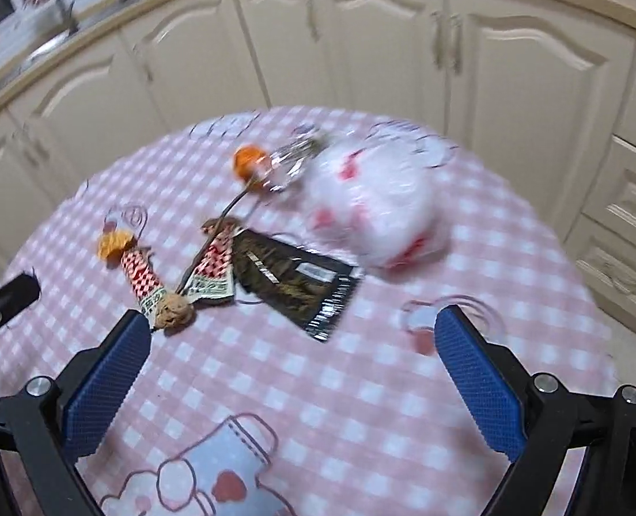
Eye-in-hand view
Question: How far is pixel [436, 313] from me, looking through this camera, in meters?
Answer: 0.207 m

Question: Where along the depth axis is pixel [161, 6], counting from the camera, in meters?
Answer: 0.833 m

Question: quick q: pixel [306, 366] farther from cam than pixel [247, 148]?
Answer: No

